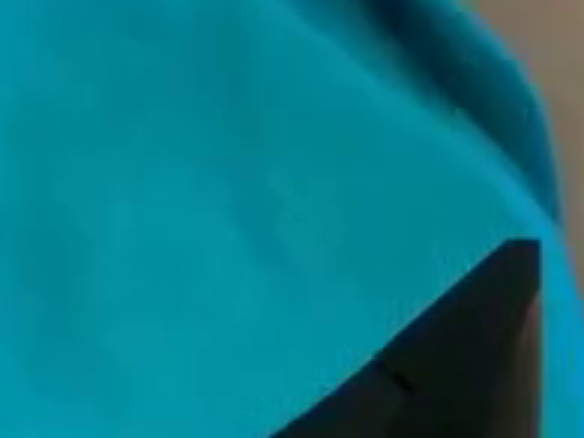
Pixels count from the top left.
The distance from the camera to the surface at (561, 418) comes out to 6.4 inches.
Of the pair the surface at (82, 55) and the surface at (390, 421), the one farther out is the surface at (82, 55).
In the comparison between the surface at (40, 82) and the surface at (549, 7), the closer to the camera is the surface at (549, 7).
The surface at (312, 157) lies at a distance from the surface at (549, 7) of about 2.1 inches.
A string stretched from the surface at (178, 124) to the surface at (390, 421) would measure 5.8 inches.
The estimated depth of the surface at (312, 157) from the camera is 7.6 inches.
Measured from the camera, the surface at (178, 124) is 8.2 inches away.
